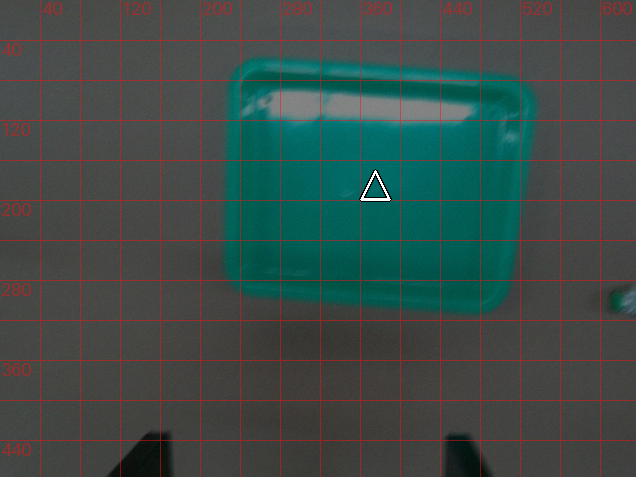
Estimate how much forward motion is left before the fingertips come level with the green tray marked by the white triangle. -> around 39.3 centimeters
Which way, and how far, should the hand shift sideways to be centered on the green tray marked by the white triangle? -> 5.4 centimeters right
